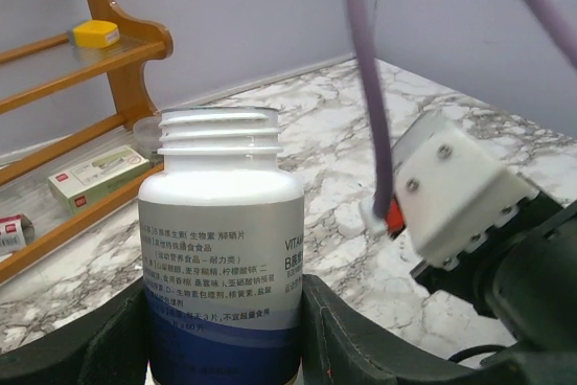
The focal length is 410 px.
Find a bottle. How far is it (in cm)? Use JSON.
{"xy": [221, 217], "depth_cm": 10.4}
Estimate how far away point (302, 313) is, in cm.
13.1
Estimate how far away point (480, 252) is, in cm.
22.4
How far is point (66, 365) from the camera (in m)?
0.07
